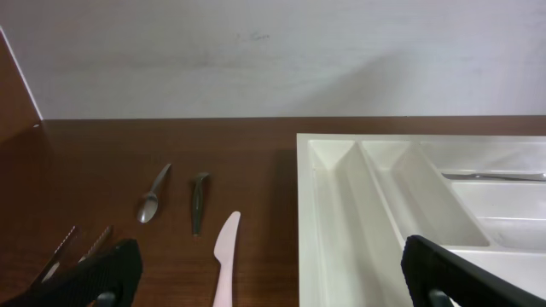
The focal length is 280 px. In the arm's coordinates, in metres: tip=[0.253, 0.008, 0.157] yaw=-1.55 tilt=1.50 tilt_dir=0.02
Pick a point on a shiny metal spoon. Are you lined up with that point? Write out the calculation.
Shiny metal spoon: pixel (148, 209)
Where the gripper would land if lowered vertically: below the picture
Error right in the picture ≈ -0.164 m
Error up in the picture ≈ 0.205 m
Picture right, in the arm's axes = (cos(yaw), sin(yaw)) = (cos(-1.55), sin(-1.55)) = (0.021, -1.000)
Picture up, in the arm's axes = (-sin(yaw), cos(yaw)) = (1.000, 0.021)
Move = error right × picture right + error up × picture up = -0.164 × (0.021, -1.000) + 0.205 × (1.000, 0.021) = (0.202, 0.168) m
Goal = tip + move = (0.253, 0.008) + (0.202, 0.168) = (0.455, 0.176) m
Length of the move = √(0.202² + 0.168²) = 0.263 m
Lined up (within 0.02 m)? 0.263 ≥ 0.02, so no
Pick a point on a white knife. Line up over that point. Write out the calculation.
White knife: pixel (224, 248)
Where the gripper would land if lowered vertically: below the picture
Error right in the picture ≈ -0.057 m
Error up in the picture ≈ 0.146 m
Picture right, in the arm's axes = (cos(yaw), sin(yaw)) = (cos(-1.55), sin(-1.55)) = (0.021, -1.000)
Picture up, in the arm's axes = (-sin(yaw), cos(yaw)) = (1.000, 0.021)
Move = error right × picture right + error up × picture up = -0.057 × (0.021, -1.000) + 0.146 × (1.000, 0.021) = (0.145, 0.060) m
Goal = tip + move = (0.253, 0.008) + (0.145, 0.060) = (0.398, 0.068) m
Length of the move = √(0.145² + 0.060²) = 0.157 m
Lined up before moving (within 0.02 m)? 0.157 ≥ 0.02, so no
